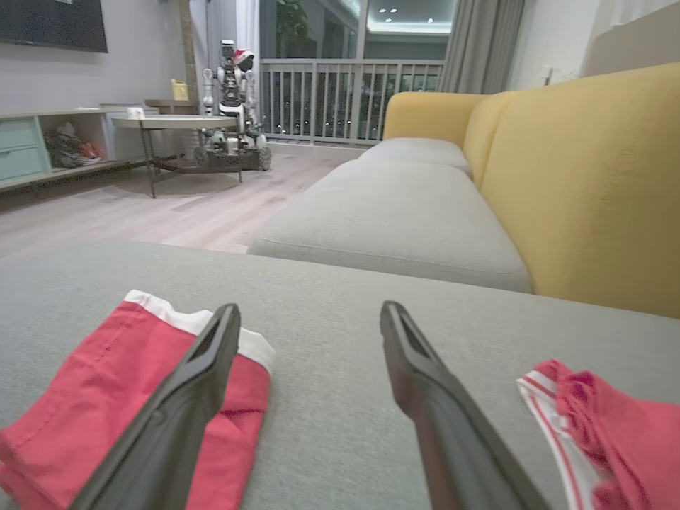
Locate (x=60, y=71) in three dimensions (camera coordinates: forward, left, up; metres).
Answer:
(2.235, 1.948, 1.293)

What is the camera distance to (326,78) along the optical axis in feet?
13.233

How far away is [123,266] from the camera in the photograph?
462 mm

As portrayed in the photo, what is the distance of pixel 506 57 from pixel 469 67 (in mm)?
322

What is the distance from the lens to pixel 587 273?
1.927 ft

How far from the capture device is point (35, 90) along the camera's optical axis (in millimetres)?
2090

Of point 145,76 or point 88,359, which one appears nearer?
point 88,359

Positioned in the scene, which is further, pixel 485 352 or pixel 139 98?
pixel 139 98

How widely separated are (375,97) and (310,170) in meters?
1.313

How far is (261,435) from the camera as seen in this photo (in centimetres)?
24.0

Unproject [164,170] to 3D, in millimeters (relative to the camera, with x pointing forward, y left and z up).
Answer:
(2989, 1548, 749)

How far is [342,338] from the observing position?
339mm

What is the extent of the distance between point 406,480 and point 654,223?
0.532 meters

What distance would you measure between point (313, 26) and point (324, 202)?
3909mm

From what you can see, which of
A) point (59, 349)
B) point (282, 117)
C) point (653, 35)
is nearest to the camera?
point (59, 349)

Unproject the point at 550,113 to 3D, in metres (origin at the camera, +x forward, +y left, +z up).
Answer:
(0.840, -0.476, 0.320)

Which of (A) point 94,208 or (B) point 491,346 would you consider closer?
(B) point 491,346

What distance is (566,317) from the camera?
42.2 cm

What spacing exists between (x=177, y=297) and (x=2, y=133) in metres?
2.194

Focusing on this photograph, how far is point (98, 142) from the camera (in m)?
2.348

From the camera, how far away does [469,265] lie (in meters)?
0.661

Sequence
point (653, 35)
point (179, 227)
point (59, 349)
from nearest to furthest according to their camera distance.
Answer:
point (59, 349) < point (653, 35) < point (179, 227)

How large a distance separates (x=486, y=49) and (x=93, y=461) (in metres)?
4.080
